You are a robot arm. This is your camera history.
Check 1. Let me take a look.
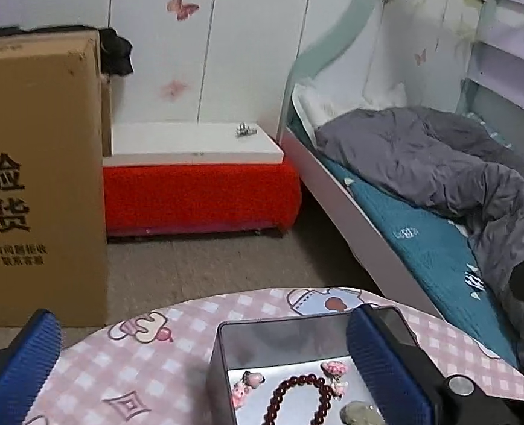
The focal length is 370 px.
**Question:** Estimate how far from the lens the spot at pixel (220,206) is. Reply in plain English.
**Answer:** About 4.6 feet.

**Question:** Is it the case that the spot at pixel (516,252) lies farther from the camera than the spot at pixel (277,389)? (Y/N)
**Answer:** Y

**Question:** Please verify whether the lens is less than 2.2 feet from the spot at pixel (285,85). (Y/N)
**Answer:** N

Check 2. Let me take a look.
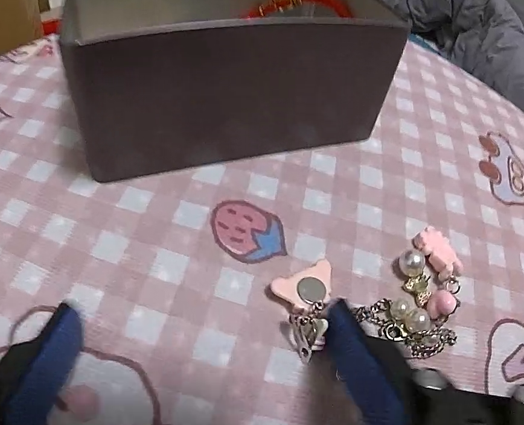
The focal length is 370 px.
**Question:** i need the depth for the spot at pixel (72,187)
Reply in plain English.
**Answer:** I'd estimate 0.5 feet.

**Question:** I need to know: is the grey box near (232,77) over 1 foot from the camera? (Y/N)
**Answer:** N

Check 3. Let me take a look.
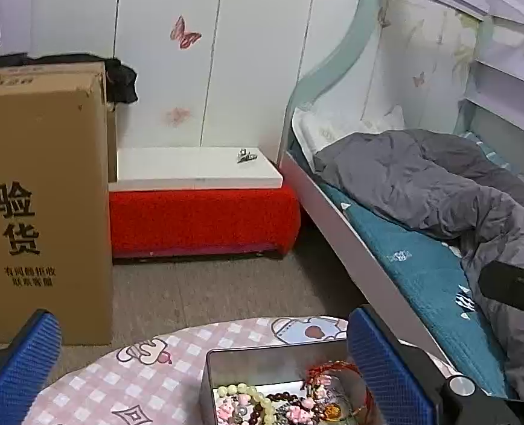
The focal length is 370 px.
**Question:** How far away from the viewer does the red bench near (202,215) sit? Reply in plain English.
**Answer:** I'd say 4.5 feet.

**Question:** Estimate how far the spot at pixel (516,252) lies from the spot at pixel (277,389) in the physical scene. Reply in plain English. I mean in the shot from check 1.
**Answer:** ~2.8 feet

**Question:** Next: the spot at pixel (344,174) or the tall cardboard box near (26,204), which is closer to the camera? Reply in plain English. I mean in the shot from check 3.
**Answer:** Should be the tall cardboard box near (26,204).

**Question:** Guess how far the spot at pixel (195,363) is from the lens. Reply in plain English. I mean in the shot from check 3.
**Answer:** Maybe 1.1 feet.

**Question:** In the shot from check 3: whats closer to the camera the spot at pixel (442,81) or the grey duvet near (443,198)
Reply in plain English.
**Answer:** Closer: the grey duvet near (443,198)

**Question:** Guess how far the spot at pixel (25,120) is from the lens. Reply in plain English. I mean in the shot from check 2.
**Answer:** The spot at pixel (25,120) sits about 0.5 feet away.

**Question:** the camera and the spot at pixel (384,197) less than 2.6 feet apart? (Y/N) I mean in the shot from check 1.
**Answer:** N

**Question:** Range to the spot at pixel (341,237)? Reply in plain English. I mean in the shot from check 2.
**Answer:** Looks like 0.5 feet.

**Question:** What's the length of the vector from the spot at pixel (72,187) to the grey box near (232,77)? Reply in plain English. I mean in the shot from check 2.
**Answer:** approx 0.3 feet

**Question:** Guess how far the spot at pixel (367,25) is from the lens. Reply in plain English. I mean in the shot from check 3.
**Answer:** Close to 5.0 feet.

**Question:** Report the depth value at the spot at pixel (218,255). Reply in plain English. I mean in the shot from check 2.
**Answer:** Close to 0.5 feet.

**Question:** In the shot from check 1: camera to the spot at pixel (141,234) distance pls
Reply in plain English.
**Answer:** I'd say 4.5 feet.

